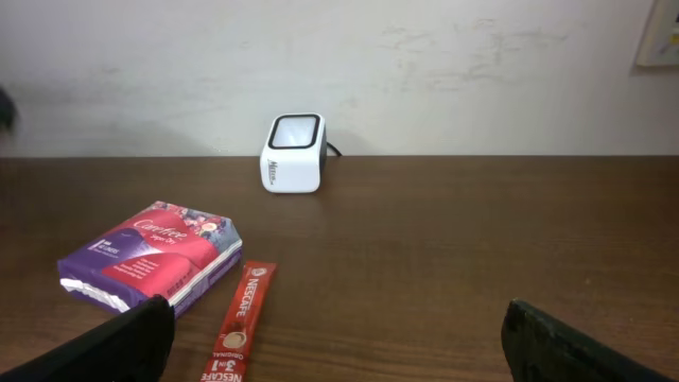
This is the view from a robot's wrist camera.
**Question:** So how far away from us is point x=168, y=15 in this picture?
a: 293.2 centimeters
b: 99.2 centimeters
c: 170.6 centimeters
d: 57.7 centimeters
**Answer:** d

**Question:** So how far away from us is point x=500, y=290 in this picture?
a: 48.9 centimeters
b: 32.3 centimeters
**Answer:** b

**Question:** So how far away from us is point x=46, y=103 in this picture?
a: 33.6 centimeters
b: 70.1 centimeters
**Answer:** b

